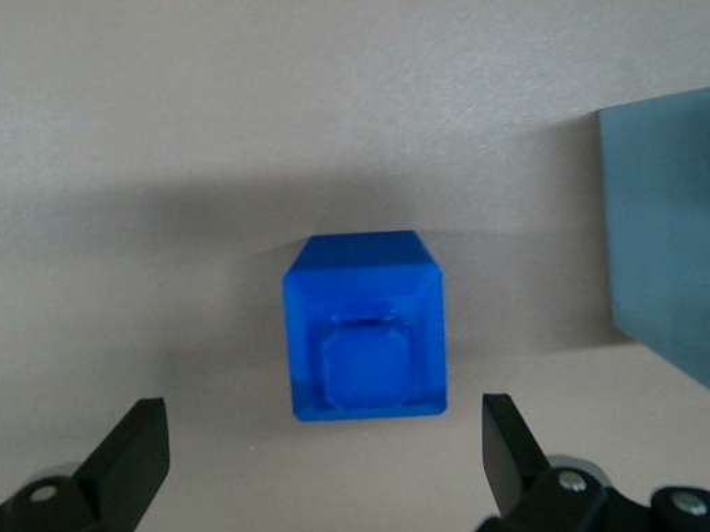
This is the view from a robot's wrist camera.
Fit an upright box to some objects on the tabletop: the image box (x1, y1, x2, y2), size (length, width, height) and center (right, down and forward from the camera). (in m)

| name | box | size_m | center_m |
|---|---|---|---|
| blue plastic cube | [283, 232, 447, 420] | [0.044, 0.043, 0.076] | [0.004, 0.013, 0.183] |

